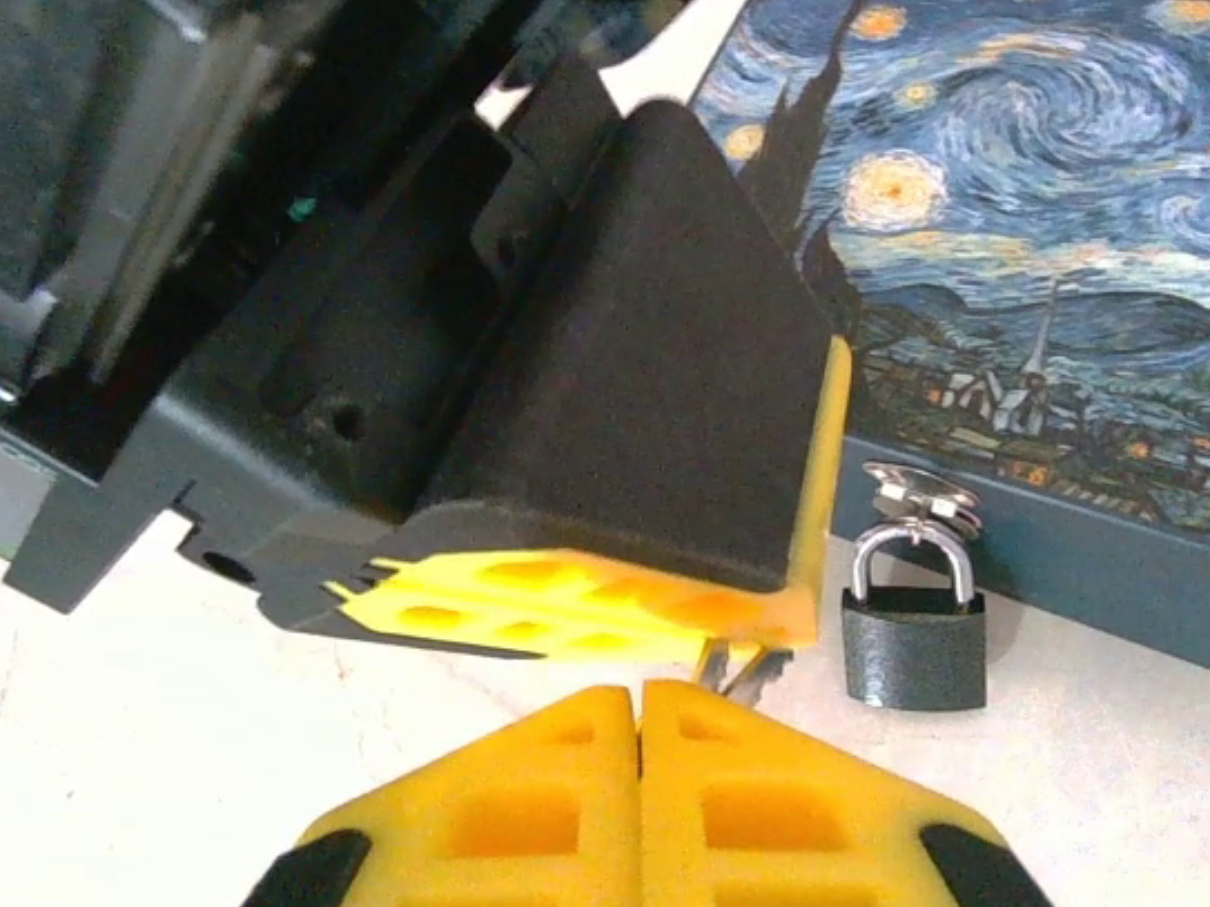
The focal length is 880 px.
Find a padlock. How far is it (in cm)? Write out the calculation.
Location: (916, 645)
Opposite edges: (843, 610), (983, 610)
Size in the image = 983 - 843 = 140 px
Actual size ≈ 3.0 cm
Distance from the camera = focal length × actual size / size in the image = 880 × 3.0 / 140 = 18.9 cm
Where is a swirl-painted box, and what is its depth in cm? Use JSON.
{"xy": [1061, 206], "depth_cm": 17.9}
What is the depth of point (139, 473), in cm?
6.9
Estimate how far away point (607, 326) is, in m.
0.080
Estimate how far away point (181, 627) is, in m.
0.291
